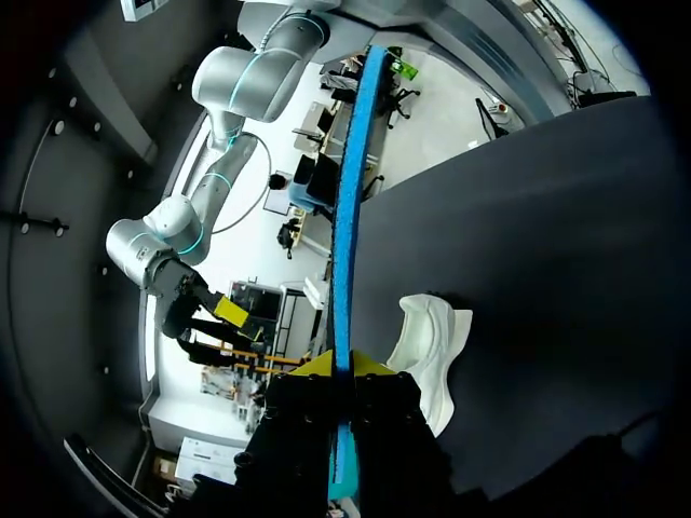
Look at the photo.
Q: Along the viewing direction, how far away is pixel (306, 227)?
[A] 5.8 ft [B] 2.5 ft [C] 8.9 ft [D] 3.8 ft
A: C
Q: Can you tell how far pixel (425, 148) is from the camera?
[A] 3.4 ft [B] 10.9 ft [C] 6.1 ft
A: C
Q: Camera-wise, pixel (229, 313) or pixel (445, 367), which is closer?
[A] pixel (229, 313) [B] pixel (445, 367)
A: A
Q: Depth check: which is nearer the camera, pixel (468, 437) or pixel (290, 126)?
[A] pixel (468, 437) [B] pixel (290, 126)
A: A
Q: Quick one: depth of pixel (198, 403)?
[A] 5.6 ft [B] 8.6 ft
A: B
